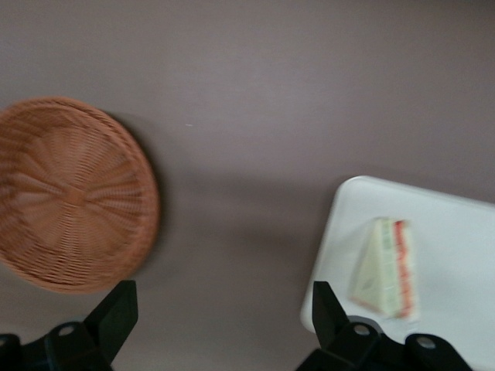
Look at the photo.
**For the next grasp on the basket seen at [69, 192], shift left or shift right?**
Looks like left.

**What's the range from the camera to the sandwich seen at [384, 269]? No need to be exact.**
I'd say 40 cm.

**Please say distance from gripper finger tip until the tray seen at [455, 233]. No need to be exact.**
About 43 cm straight-line.

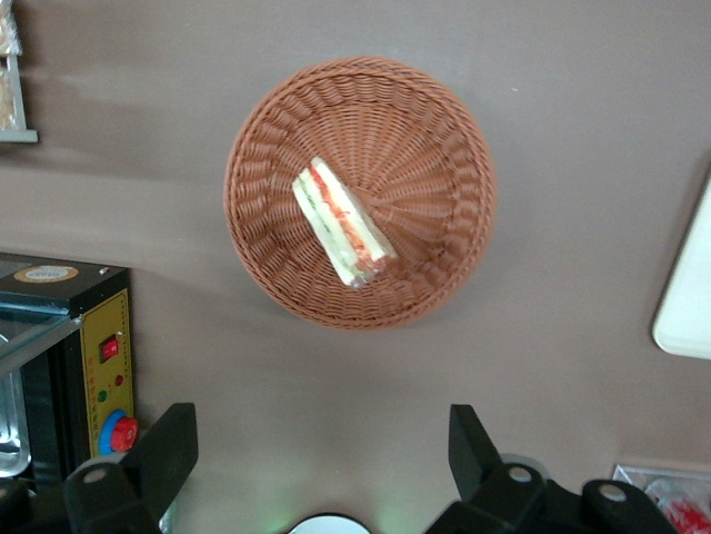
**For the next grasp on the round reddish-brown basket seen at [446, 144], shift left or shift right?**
Looks like right.

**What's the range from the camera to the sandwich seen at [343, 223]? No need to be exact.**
I'd say 43 cm.

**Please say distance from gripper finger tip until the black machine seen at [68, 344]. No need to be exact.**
About 40 cm straight-line.

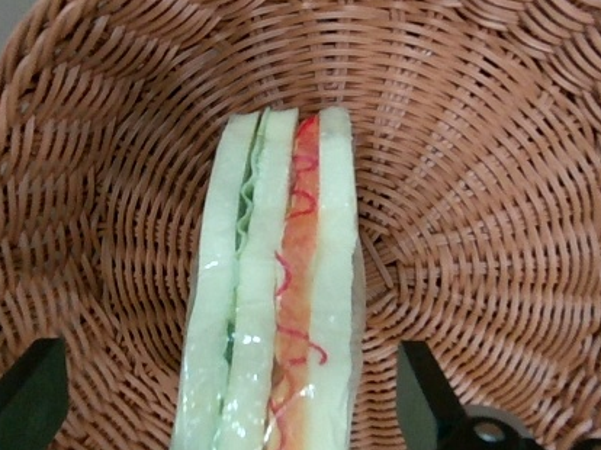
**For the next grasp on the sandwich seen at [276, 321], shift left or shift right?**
Looks like right.

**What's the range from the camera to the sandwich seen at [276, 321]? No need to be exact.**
I'd say 17 cm.

